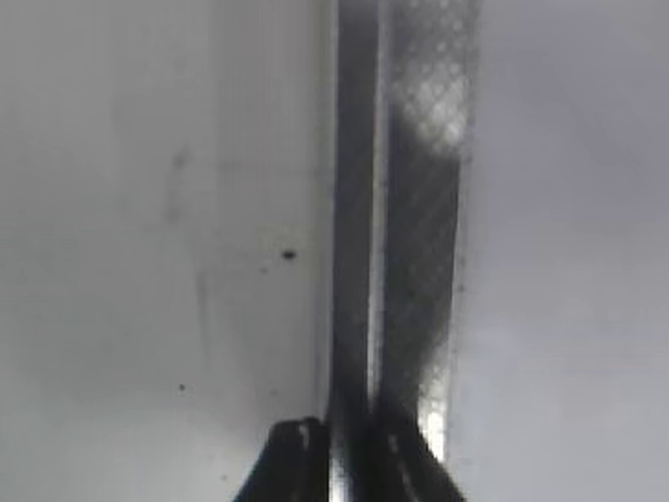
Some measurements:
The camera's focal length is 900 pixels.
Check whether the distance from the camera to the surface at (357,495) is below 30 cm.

yes

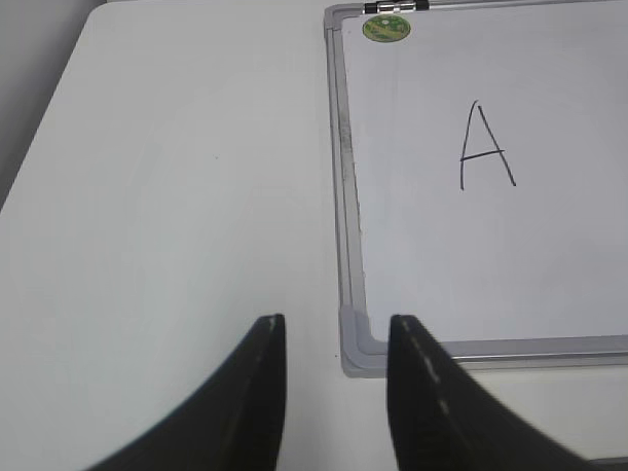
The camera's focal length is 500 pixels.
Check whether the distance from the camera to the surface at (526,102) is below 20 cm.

no

